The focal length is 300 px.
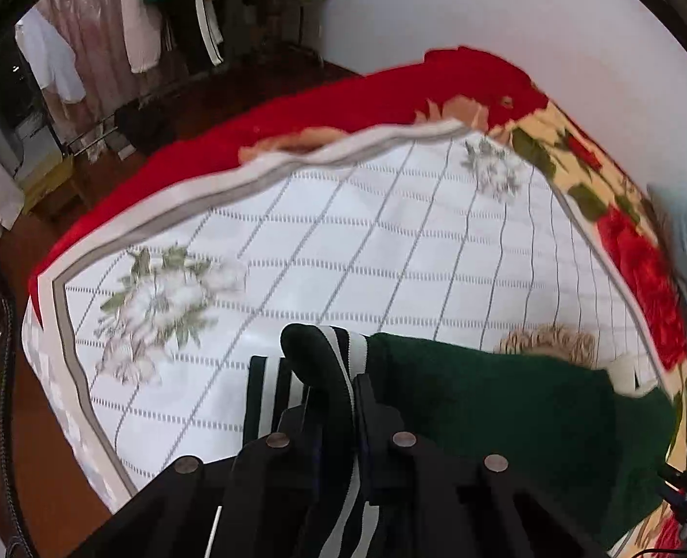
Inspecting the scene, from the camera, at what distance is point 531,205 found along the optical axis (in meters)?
0.455

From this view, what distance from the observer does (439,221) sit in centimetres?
39.8

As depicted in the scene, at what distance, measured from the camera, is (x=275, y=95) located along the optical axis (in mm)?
1302

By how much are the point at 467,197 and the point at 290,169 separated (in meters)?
0.271

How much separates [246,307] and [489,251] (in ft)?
1.088

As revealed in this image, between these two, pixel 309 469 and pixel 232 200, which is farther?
pixel 232 200

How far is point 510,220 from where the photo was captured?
42.4 cm

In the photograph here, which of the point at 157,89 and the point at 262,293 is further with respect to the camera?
the point at 157,89

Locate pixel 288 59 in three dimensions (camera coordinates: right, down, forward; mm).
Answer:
(-324, -1364, 1440)

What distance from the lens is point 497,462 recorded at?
2.55 inches

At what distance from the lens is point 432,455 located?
0.230ft

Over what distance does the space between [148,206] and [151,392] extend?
0.755 ft

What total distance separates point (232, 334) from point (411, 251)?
236 millimetres

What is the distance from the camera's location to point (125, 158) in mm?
1000

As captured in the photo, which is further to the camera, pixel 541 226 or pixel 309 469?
pixel 541 226

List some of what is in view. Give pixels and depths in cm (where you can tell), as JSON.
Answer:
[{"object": "brown floor", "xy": [44, 483]}, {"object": "black-and-white striped band", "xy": [335, 357]}, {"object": "red floral blanket", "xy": [636, 260]}, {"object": "white checked sheet", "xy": [335, 241], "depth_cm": 35.6}, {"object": "dark green garment", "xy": [505, 401]}]

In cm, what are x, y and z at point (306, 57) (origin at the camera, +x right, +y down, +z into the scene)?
(-21.6, -138.2, 145.4)

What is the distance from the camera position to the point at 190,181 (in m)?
0.337
